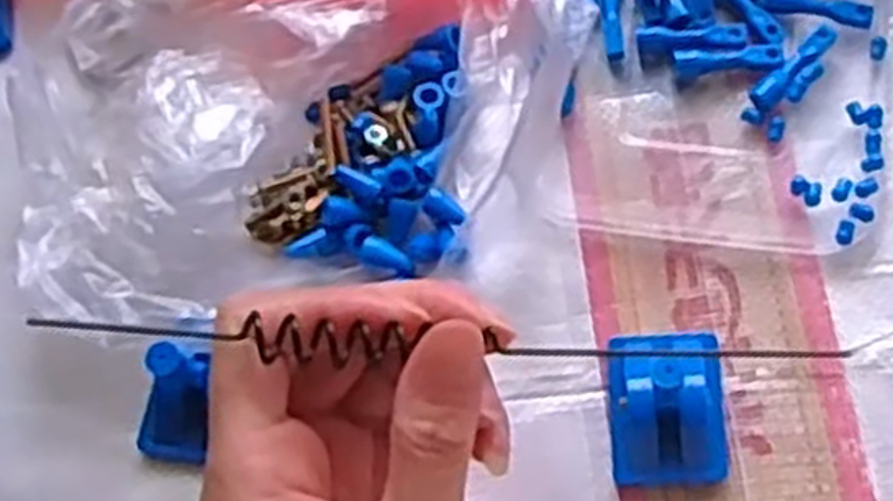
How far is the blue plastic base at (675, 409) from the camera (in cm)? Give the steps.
Opposite edges: (667, 333), (667, 486)
Real span ≈ 4.6 cm
Span in the image = 486 - 333 = 153 px
Focal length ≈ 1220 px
Distance from the camera = focal length * real span / span in the image = 1220 * 4.6 / 153 = 36.7 cm
